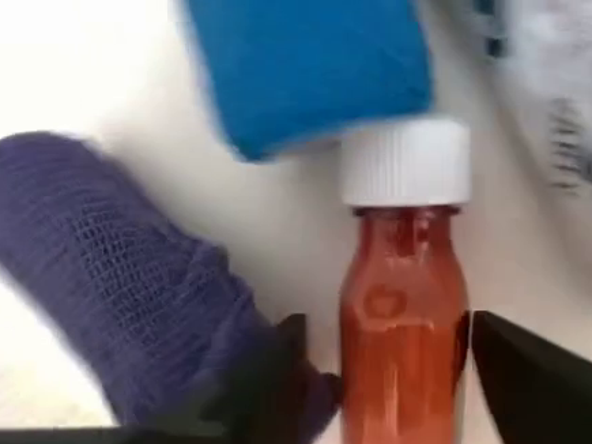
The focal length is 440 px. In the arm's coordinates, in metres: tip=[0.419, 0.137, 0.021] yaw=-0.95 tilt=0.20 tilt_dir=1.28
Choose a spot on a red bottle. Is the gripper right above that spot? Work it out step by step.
Red bottle: pixel (403, 339)
Going straight down, the gripper lands at: (385, 326)
Offset right in the picture ≈ 0.004 m
Offset up in the picture ≈ 0.003 m
Picture right, in the arm's axes = (cos(yaw), sin(yaw)) = (cos(-0.95), sin(-0.95)) = (0.582, -0.813)
Picture up, in the arm's axes = (-sin(yaw), cos(yaw)) = (0.813, 0.582)
Move = offset right * picture right + offset up * picture up = 0.004 * (0.582, -0.813) + 0.003 * (0.813, 0.582) = (0.005, -0.002) m
New position = tip + move = (0.419, 0.137) + (0.005, -0.002) = (0.424, 0.135) m
Distance to move = sqrt(0.005^2 + (-0.002)^2) = 0.005 m
Lined up (within 0.02 m)? 0.005 < 0.02, so yes
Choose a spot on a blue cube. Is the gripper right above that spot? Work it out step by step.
Blue cube: pixel (308, 61)
Going straight down, the gripper lands at: (385, 326)
Offset right in the picture ≈ -0.013 m
Offset up in the picture ≈ 0.056 m
Picture right, in the arm's axes = (cos(yaw), sin(yaw)) = (cos(-0.95), sin(-0.95)) = (0.582, -0.813)
Picture up, in the arm's axes = (-sin(yaw), cos(yaw)) = (0.813, 0.582)
Move = offset right * picture right + offset up * picture up = -0.013 * (0.582, -0.813) + 0.056 * (0.813, 0.582) = (0.038, 0.043) m
New position = tip + move = (0.419, 0.137) + (0.038, 0.043) = (0.457, 0.180) m
Distance to move = sqrt(0.038^2 + 0.043^2) = 0.057 m
Lined up (within 0.02 m)? 0.057 >= 0.02, so no
